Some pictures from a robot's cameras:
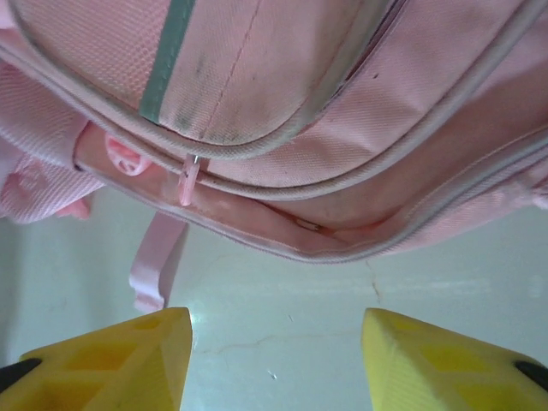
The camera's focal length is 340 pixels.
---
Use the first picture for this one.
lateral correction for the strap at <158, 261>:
Left by 8.6 cm.
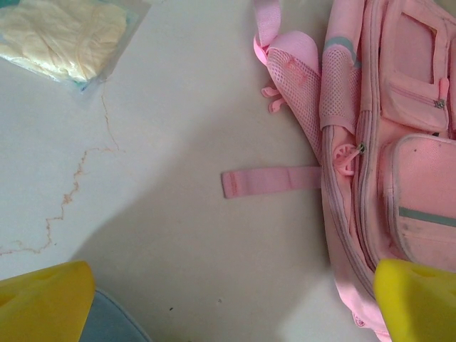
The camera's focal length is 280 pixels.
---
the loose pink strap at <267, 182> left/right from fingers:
Right by 3.8 cm.
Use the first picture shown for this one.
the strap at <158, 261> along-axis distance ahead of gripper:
13.3 cm.
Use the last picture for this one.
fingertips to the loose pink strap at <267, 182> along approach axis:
19.1 cm.
